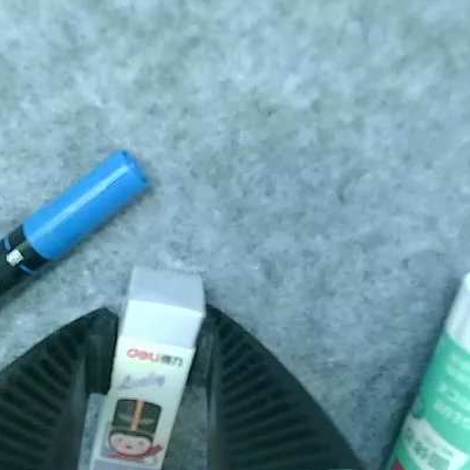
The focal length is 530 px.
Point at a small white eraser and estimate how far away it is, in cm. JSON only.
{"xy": [151, 394], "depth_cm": 10.6}
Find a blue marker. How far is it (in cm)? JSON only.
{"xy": [5, 265], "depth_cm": 10.5}
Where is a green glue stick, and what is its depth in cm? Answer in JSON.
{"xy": [461, 399], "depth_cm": 10.8}
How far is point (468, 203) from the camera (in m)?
0.107
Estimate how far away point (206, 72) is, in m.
0.098
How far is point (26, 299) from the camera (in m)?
0.118
